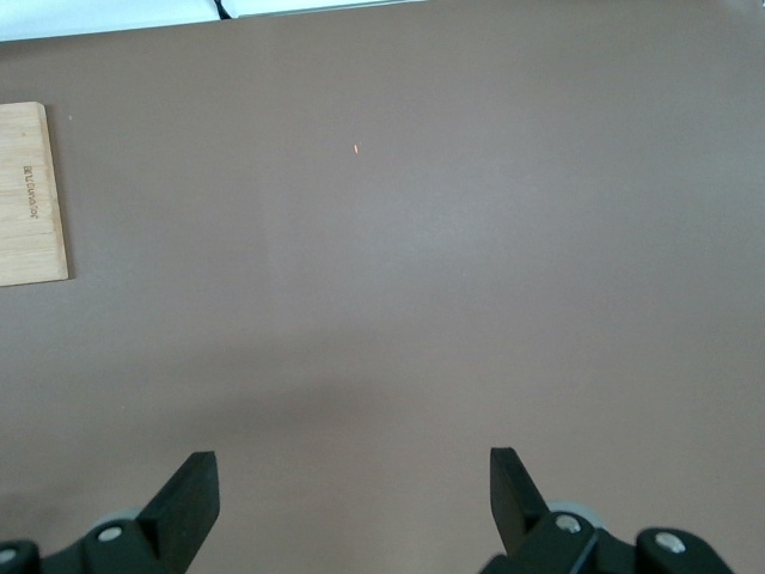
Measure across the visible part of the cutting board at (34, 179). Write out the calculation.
True span ≈ 24.3 cm
Endpoints: (34, 103), (34, 282)
Span in pixels = 282 − 103 = 179 px
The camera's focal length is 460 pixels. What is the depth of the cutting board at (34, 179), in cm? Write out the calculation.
Depth = focal length × true span / span in pixels = 460 × 24.3 / 179 = 62.4 cm
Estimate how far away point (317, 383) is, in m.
0.648
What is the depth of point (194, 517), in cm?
13.2
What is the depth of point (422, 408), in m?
0.653
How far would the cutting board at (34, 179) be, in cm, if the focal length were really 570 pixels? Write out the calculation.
Depth = focal length × true span / span in pixels = 570 × 24.3 / 179 = 77.4 cm
